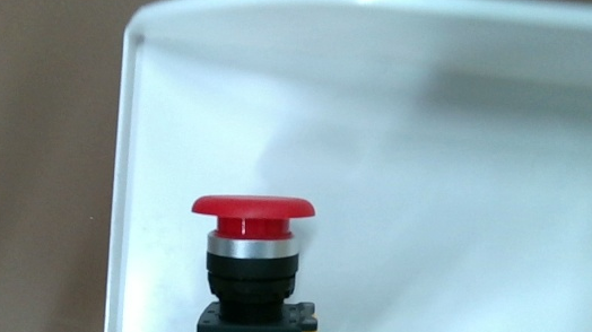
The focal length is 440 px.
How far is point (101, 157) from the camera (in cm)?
33.3
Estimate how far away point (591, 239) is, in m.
0.217
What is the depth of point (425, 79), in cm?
21.4
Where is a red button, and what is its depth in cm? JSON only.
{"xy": [245, 217], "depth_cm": 13.6}
